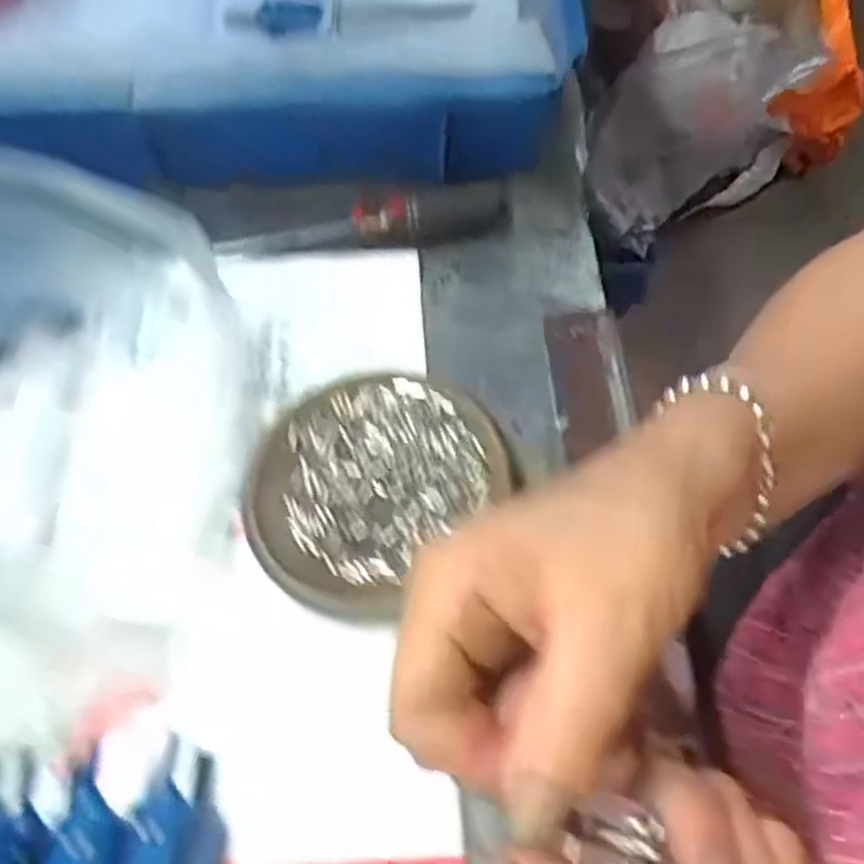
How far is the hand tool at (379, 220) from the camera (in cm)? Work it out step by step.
Opposite edges: (212, 244), (509, 208)
True span across the view ≈ 15.6 cm
Span in pixels = sqrt((509 - 212)^2 + (244 - 208)^2) = 299 px
Focal length ≈ 800 px
Distance from the camera = focal length * true span / span in pixels = 800 * 15.6 / 299 = 41.7 cm
